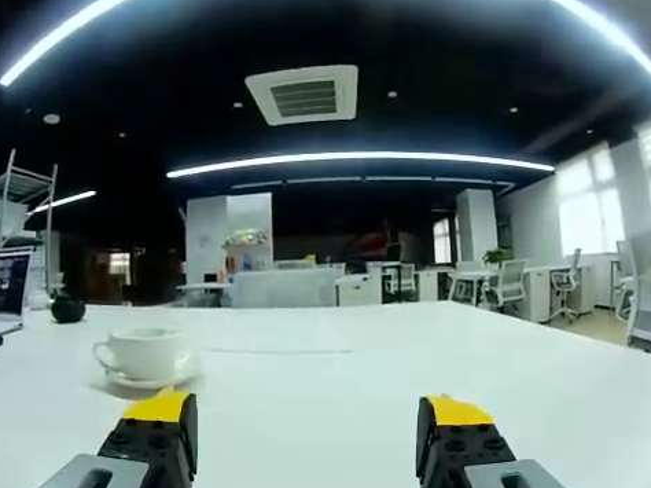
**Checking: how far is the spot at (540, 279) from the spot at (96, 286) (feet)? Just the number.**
24.0

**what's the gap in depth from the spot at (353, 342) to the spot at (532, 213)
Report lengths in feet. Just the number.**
13.9

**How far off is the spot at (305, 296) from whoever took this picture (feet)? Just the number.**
3.9

